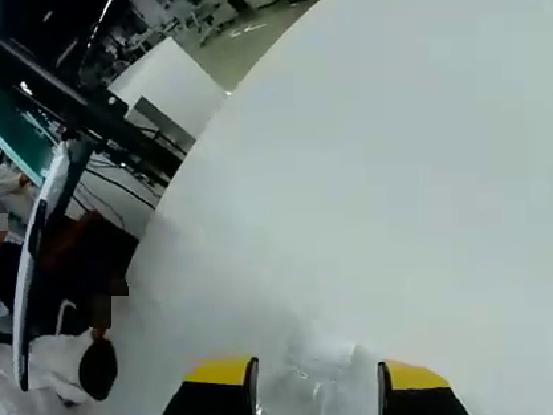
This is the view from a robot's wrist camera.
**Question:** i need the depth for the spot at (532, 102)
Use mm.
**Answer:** 135 millimetres

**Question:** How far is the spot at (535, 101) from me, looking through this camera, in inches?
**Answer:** 5.3 inches

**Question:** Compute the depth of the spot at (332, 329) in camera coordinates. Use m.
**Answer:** 0.153 metres

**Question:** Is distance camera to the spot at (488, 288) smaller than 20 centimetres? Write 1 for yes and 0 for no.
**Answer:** 1

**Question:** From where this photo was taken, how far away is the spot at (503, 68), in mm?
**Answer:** 160 millimetres

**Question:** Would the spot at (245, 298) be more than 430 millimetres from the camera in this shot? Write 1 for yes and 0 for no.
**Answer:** 0

